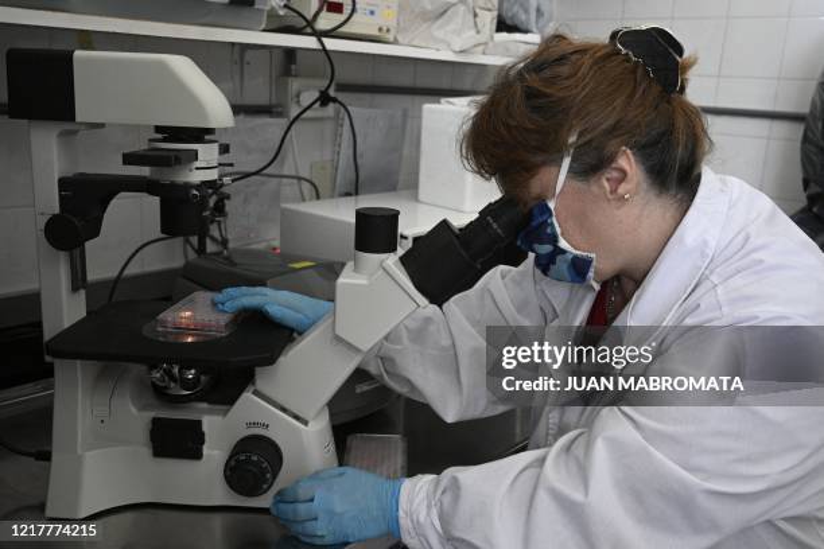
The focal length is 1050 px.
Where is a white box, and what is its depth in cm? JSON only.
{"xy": [449, 163], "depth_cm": 181.1}
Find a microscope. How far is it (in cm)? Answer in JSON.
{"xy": [197, 381], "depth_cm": 114.2}
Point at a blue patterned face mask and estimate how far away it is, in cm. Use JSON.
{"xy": [554, 240], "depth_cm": 116.4}
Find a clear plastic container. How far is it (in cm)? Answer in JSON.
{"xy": [197, 316], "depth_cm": 115.4}
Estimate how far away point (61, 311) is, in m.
1.151
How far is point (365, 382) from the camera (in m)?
1.332
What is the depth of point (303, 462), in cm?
111.1
